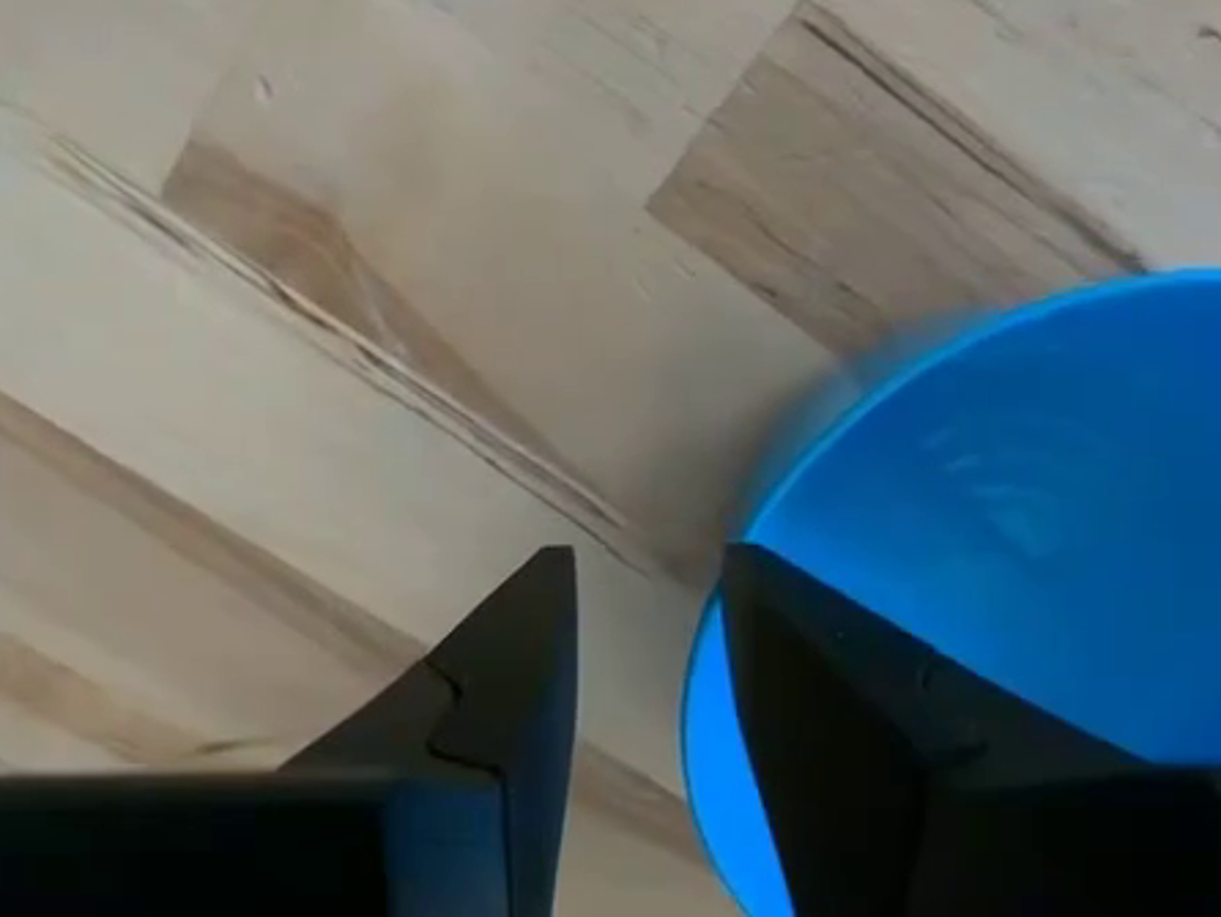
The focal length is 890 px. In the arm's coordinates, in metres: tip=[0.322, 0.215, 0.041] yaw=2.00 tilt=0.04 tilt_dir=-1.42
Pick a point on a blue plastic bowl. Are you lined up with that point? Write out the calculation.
Blue plastic bowl: pixel (1118, 494)
Going straight down, the gripper lands at: (651, 439)
Offset right in the image ~ 0.080 m
Offset up in the image ~ -0.007 m
Image right, in the arm's axes = (cos(yaw), sin(yaw)) = (cos(2.00), sin(2.00)) = (-0.416, 0.909)
Image up, in the arm's axes = (-sin(yaw), cos(yaw)) = (-0.909, -0.416)
Move = offset right * image right + offset up * image up = 0.080 * (-0.416, 0.909) + (-0.007) * (-0.909, -0.416) = (-0.027, 0.076) m
Goal = tip + move = (0.322, 0.215) + (-0.027, 0.076) = (0.295, 0.291) m
Distance to move = sqrt((-0.027)**2 + 0.076**2) = 0.081 m
Lined up (within 0.02 m)? 0.081 >= 0.02, so no
